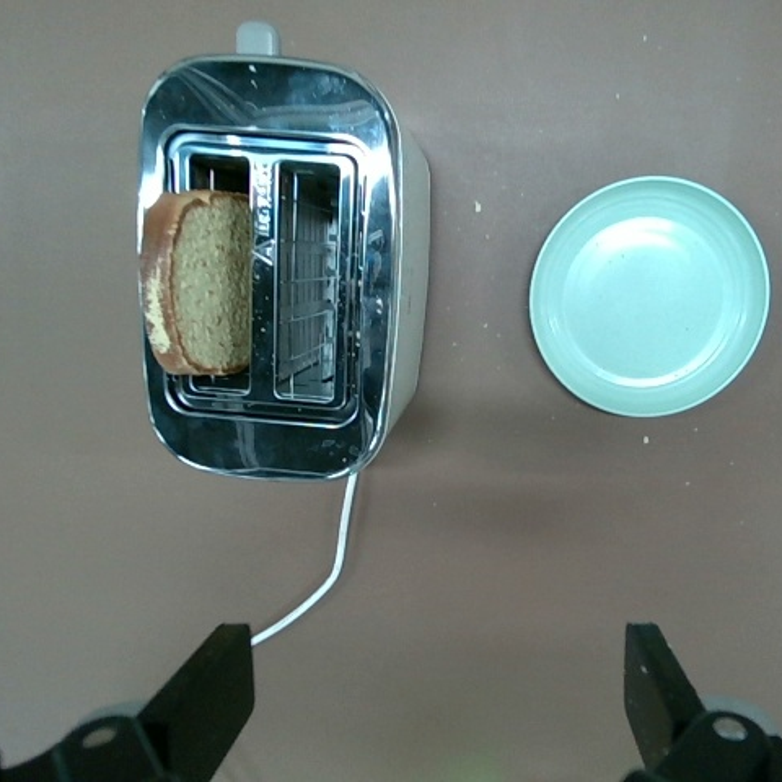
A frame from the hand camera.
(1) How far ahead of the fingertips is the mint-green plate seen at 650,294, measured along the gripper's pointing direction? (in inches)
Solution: 15.2
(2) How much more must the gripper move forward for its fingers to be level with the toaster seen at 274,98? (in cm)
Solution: 20.1
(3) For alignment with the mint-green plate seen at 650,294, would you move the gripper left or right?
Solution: right
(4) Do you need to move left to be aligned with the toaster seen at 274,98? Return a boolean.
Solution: true
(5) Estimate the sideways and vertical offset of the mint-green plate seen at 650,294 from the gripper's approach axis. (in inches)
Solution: 6.1 right / 4.6 up
